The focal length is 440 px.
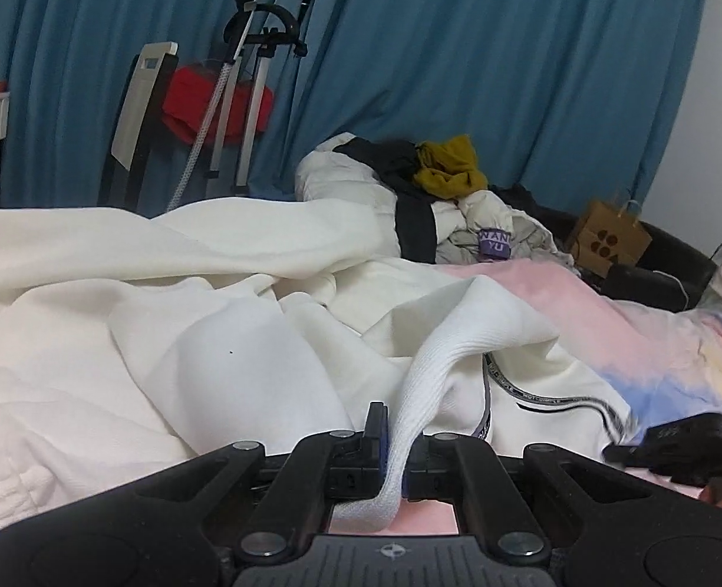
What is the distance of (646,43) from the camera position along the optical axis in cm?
153.8

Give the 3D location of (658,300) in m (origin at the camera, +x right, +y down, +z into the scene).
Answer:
(0.972, 0.013, 1.225)

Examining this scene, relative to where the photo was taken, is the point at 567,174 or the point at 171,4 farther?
the point at 567,174

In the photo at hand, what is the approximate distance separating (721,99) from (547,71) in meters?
0.929

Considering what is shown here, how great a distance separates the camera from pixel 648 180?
73.99 inches

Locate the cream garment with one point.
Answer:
[154, 313]

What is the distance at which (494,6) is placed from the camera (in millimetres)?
1418

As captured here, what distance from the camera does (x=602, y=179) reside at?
184.6 cm

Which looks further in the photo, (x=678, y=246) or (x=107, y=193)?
(x=678, y=246)

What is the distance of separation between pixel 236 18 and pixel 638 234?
5.675ft

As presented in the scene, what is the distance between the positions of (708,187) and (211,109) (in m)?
2.066

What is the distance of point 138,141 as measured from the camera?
100.4 centimetres

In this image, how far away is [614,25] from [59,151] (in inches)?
92.08

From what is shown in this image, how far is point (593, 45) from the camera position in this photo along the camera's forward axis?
1.540 m

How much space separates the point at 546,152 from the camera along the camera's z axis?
172.4cm

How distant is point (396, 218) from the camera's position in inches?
47.20

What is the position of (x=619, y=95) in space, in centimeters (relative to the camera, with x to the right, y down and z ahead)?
(116.4, -93.5, 165.2)

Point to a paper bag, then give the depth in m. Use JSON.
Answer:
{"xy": [610, 239], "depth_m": 1.677}

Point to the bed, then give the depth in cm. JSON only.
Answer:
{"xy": [655, 336], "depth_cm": 70.0}
